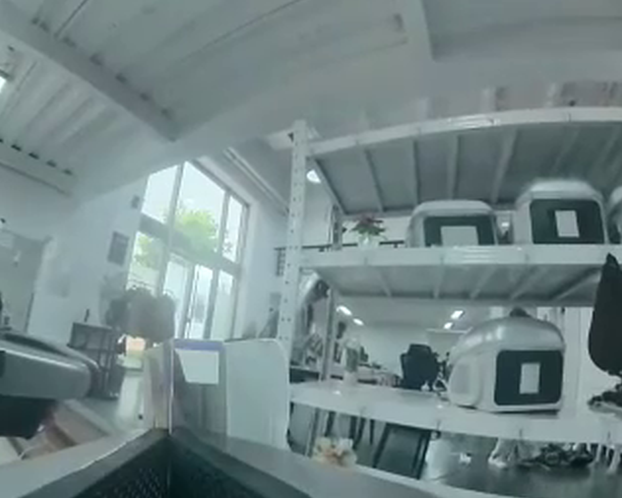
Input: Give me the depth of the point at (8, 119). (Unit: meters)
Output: 1.753 meters
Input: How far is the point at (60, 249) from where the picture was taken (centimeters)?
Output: 266.9 centimeters
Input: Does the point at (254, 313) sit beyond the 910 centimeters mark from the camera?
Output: no
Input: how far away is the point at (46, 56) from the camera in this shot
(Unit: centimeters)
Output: 122.0 centimeters
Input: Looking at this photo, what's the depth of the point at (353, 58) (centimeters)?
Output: 186.0 centimeters
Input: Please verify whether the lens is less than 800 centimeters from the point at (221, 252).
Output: yes
